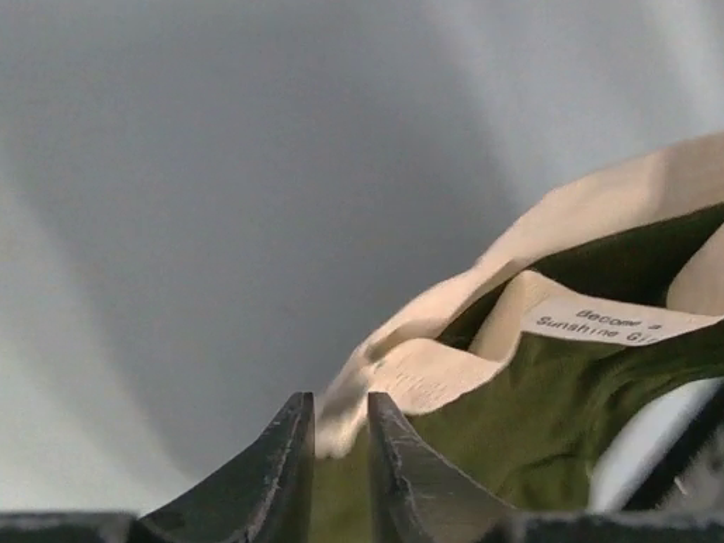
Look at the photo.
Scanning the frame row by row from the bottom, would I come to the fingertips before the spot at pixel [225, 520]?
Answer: No
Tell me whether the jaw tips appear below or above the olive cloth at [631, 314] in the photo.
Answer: Below
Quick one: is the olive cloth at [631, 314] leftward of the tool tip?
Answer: No
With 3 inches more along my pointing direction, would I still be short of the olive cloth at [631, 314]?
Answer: No
